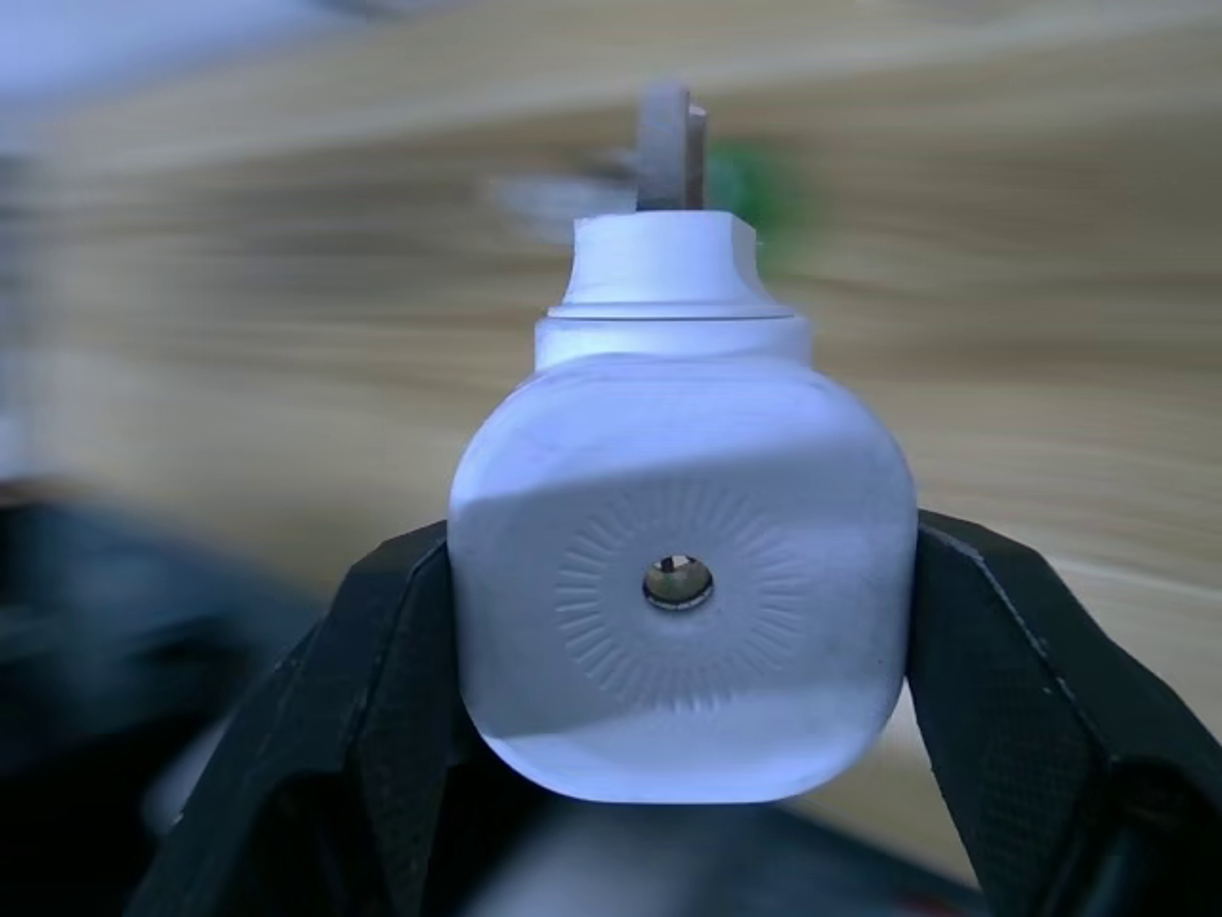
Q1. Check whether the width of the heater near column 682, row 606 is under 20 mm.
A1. no

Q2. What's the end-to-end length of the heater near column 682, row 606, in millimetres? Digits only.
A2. 91

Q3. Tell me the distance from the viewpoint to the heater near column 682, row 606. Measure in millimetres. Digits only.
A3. 91

